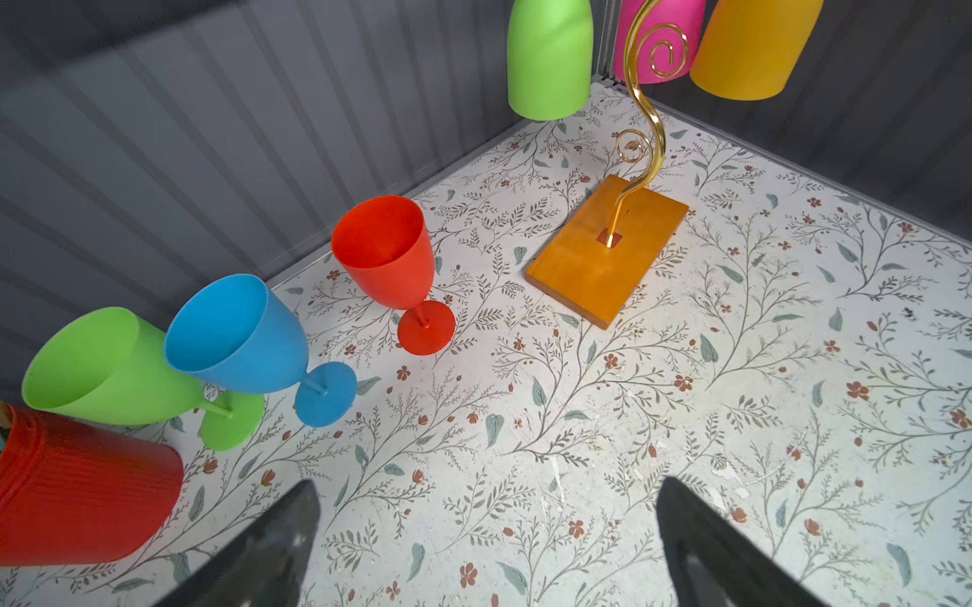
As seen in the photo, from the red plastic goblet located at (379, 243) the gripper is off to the right.
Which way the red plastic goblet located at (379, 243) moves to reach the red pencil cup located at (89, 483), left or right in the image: left.
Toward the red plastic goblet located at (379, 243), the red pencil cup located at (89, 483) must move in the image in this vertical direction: up.
